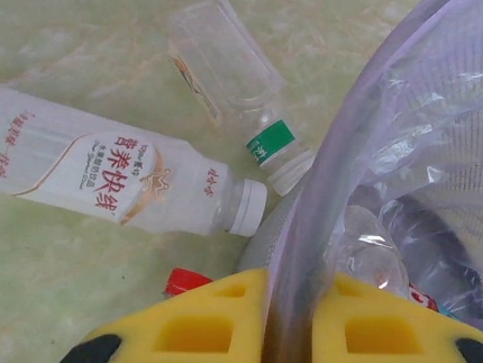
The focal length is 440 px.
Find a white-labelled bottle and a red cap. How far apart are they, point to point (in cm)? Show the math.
White-labelled bottle: at (19, 145), depth ~ 27.2 cm
Red cap: at (184, 280), depth ~ 29.2 cm
Difference in the image plane ~ 13.4 cm
Depth difference = 29.2 - 27.2 = 2.0 cm
Total distance = sqrt(difference in the image plane**2 + depth difference**2) = sqrt(13.4**2 + 2.0**2) = 13.5 cm
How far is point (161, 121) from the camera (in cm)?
36.2
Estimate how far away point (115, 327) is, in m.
0.066
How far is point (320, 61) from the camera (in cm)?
42.0
